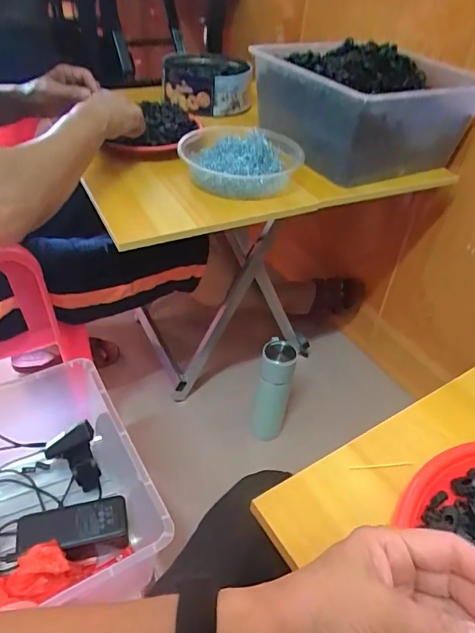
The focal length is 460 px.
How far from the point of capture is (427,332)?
3.516ft

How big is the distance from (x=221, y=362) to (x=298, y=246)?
1.220ft

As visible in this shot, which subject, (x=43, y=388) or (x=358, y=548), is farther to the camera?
(x=43, y=388)

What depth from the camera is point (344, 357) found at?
1.251 m

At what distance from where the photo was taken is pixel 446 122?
0.778 metres

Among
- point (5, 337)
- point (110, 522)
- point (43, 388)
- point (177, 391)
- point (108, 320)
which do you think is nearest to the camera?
point (110, 522)

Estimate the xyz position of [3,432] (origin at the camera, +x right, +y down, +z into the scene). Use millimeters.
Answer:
(-325, 161, 642)

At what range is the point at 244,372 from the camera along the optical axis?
1.121 metres

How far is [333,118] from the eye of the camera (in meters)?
0.744

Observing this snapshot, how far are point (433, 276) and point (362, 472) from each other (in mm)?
739

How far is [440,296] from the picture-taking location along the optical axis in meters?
1.021

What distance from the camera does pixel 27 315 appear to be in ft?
2.331

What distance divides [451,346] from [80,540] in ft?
2.672

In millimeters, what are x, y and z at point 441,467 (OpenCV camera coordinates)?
(164, 121, 372)

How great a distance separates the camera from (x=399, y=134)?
754 mm

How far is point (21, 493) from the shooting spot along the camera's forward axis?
2.156 feet

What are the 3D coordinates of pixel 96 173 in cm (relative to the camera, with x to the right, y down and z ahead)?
(-22.3, -22.6, 73.2)

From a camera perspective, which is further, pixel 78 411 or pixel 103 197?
pixel 103 197

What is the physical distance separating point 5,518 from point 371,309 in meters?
0.929

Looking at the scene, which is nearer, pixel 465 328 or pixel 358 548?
pixel 358 548

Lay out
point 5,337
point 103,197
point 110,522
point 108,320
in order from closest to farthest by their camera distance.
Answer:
point 110,522 → point 5,337 → point 103,197 → point 108,320

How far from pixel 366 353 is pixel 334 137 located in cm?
62.7

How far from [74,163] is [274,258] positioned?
759mm
